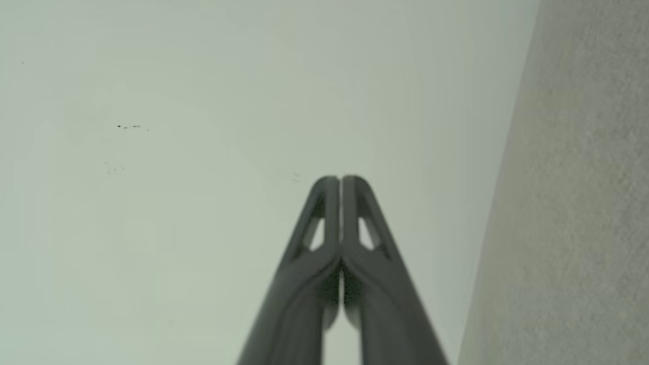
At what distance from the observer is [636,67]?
0.213m

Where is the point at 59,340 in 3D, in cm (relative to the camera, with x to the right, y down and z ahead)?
(-51.6, 30.7, 91.2)

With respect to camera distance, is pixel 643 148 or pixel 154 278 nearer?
pixel 643 148

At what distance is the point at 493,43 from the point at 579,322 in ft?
1.358

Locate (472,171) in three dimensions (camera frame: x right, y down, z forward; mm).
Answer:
(227, -19, 704)

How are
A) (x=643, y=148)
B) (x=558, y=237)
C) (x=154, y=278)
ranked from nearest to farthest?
(x=643, y=148), (x=558, y=237), (x=154, y=278)

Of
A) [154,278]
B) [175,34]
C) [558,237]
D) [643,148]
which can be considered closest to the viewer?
[643,148]

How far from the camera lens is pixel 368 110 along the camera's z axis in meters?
0.654

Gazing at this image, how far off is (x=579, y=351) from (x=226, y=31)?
52.3 cm

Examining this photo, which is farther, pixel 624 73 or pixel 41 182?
pixel 41 182

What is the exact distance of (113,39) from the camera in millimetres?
608

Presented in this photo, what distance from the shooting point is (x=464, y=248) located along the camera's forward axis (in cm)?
80.3

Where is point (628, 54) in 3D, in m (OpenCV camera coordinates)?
(0.150, -0.063, 0.219)

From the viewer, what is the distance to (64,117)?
678mm

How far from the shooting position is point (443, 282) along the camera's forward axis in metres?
0.862

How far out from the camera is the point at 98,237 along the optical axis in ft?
2.549

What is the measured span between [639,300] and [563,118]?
125 mm

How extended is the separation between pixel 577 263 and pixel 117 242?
0.715m

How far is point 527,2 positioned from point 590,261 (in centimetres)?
40.5

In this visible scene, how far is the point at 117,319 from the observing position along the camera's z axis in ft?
2.870

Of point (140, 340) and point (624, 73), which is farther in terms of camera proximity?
point (140, 340)

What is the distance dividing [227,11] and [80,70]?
229mm

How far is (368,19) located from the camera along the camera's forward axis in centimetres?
57.6
